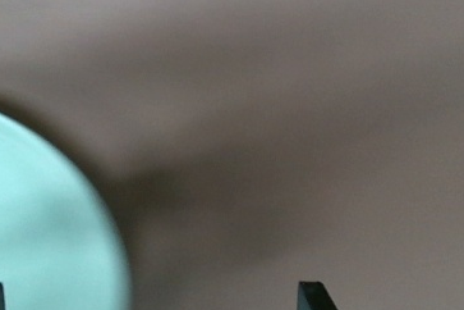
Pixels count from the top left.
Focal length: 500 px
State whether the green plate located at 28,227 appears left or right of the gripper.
left
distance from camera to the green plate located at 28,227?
about 0.252 m
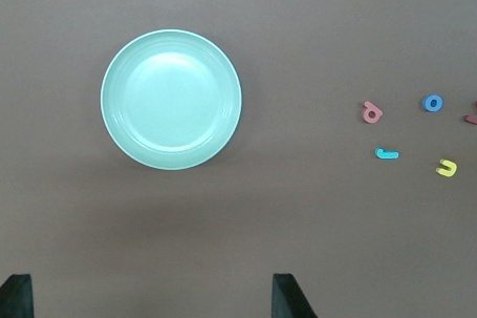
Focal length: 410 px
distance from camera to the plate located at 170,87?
about 0.587 m
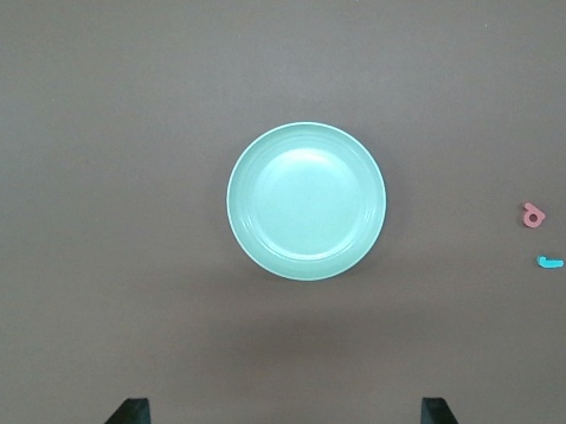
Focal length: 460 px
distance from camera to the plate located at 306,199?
about 0.589 m
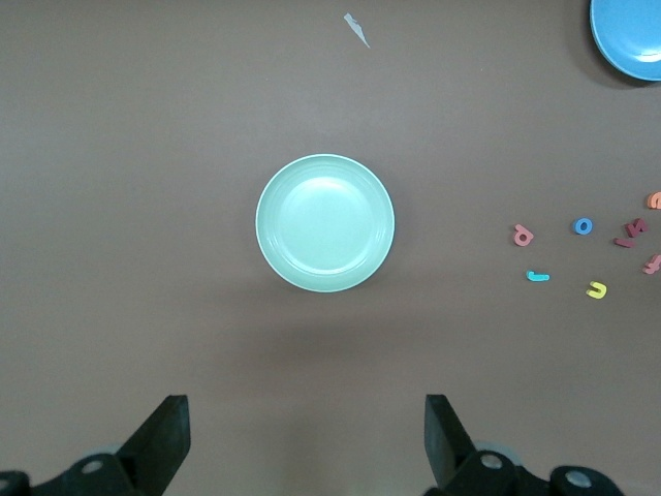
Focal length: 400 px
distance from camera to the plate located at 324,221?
about 0.589 m
